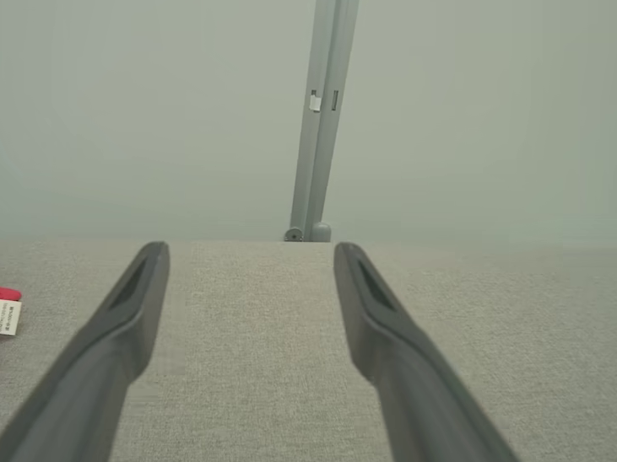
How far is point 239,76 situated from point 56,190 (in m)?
0.39

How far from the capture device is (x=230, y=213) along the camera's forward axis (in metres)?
0.79

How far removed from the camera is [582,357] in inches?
14.69

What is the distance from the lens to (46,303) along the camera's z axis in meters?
0.33

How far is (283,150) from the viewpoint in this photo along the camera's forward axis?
0.76 m

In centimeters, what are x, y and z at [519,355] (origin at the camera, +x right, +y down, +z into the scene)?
(16.9, 10.1, 36.1)

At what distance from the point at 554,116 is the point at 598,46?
13.4 cm

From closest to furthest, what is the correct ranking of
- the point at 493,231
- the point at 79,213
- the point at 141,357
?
the point at 141,357 → the point at 79,213 → the point at 493,231

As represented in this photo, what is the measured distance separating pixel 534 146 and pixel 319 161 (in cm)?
42.7

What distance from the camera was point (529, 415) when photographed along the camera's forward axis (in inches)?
12.05

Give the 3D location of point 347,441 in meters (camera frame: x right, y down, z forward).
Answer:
(0.024, 0.131, 0.260)

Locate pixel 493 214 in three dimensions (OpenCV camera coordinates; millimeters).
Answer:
(382, -34, 936)

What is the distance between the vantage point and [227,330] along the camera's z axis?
0.33 metres

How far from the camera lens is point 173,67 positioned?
646mm

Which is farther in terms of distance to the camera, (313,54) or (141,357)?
(313,54)

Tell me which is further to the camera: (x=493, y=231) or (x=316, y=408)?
(x=493, y=231)

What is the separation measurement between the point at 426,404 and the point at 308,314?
30.0 centimetres

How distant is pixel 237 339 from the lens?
32.3 cm

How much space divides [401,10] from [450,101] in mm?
188

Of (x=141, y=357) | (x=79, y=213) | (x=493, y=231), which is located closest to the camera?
(x=141, y=357)

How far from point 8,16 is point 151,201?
36.5cm

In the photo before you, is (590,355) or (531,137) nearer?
(590,355)

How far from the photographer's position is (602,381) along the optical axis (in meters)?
0.35
